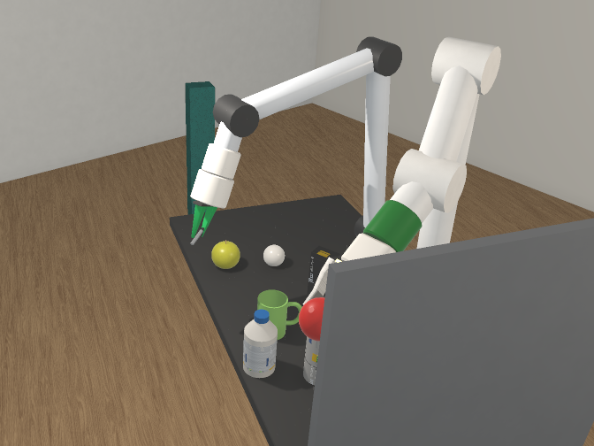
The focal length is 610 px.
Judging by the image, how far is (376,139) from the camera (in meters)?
1.417

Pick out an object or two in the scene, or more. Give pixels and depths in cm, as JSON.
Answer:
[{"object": "ball", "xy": [274, 255], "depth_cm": 156.6}, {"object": "mug", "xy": [277, 312], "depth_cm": 130.9}, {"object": "bottle", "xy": [260, 345], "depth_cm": 119.9}]

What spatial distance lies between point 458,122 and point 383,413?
0.478 m

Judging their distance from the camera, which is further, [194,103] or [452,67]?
[194,103]

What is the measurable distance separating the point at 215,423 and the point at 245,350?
1059 millimetres

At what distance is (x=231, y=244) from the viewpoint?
5.097 ft

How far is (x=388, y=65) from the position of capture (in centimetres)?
131.1

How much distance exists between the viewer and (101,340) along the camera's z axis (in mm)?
2492

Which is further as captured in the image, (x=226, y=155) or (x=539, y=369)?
(x=226, y=155)

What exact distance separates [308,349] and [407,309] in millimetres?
429

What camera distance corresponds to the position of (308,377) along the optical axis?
4.029ft

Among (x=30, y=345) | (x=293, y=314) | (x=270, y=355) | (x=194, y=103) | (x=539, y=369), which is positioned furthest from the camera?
(x=194, y=103)

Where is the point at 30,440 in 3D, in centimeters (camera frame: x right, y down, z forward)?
(-91.1, 74.3, 203.2)

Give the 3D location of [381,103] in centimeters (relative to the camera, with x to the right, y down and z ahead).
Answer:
(18.8, -26.6, 136.9)

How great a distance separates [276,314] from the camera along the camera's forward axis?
1.310m

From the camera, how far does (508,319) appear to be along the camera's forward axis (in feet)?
2.978

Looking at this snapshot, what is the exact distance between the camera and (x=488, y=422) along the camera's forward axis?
1.028 metres

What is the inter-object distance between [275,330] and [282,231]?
57.7 cm
